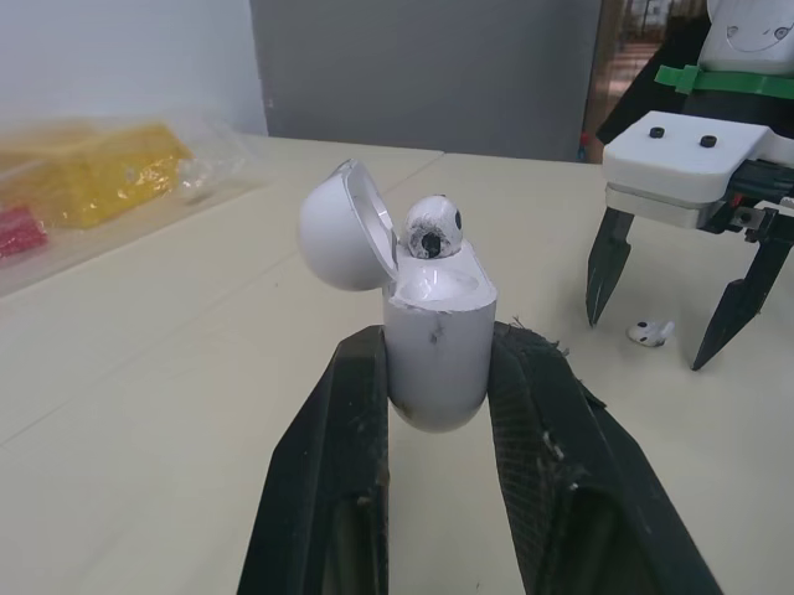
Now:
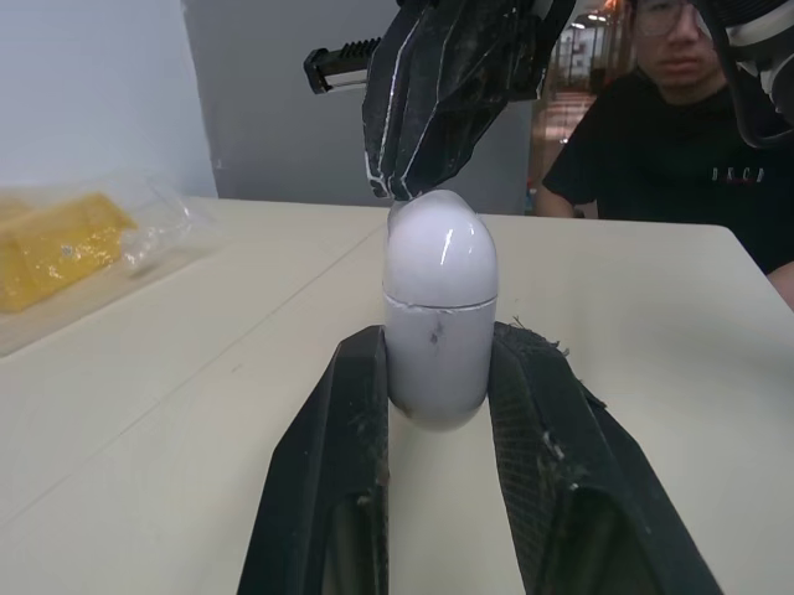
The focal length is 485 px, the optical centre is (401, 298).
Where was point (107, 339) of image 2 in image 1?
[167, 256]
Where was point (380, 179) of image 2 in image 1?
moved
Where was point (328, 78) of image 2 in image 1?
moved
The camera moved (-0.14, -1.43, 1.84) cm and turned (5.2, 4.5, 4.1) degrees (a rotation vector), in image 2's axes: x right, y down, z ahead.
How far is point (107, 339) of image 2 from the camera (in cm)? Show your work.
Match in image 1: (167, 256)
Lens distortion: small
Without the rotation = (167, 256) rotated by (-5.2, -4.5, -4.1) degrees = (118, 318)
Disparity in y = 318 − 339 = -21 px
Pixels from centre = 318 − 298 = 20 px
Depth = (focal length × move down − pixels from centre × move ahead) / disparity = (485 × (-1.43) − 20 × 1.84) / (-21) = (-693.55 − 36.8) / (-21) = -730.35 / (-21) = 34.8 cm
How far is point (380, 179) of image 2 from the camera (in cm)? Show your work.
Match in image 1: it moved, so can't triangulate
Depth ≈ 9.2 cm
